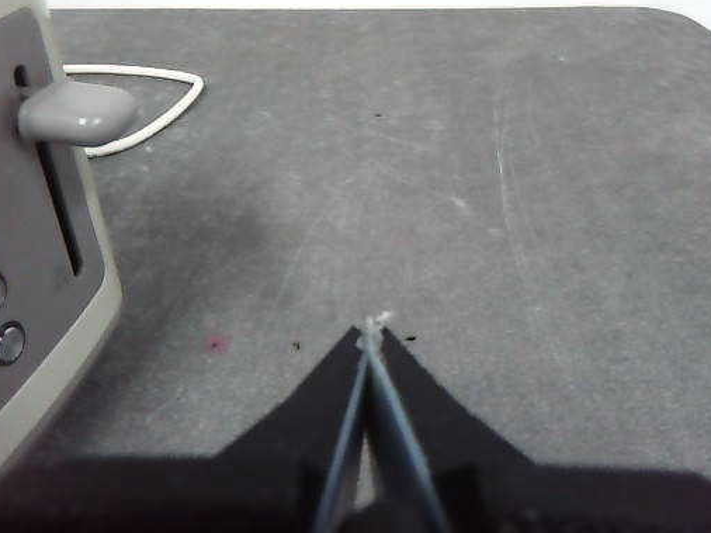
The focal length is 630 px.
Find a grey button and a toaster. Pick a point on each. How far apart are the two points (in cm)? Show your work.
Grey button: at (7, 348), depth: about 19.9 cm
Toaster: at (20, 280), depth: about 20.2 cm
Difference in the image plane: about 2.1 cm
Depth difference = 20.2 - 19.9 = 0.3 cm
Total distance = sqrt(difference in the image plane^2 + depth difference^2) = sqrt(2.1^2 + 0.3^2) = 2.1 cm
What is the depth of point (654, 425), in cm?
25.7
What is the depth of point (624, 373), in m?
0.279
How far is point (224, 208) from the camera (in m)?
0.377
